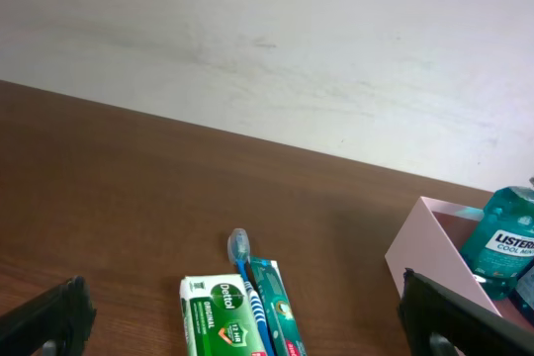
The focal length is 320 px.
Q1. Suppose I rotate this shot 90° clockwise to make it portrait. Will the teal mouthwash bottle near (521,222) sit higher or lower in the frame than the teal toothpaste tube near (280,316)?
A1. lower

Q2. If you crop this photo from the bottom edge upward, is the teal toothpaste tube the last of the two to be cut away, compared with the teal mouthwash bottle near (521,222)?
A2. no

Q3. If you subtract the horizontal image position of the teal toothpaste tube from that of the teal mouthwash bottle near (521,222), measured from the left edge, is the result positive?
A3. yes

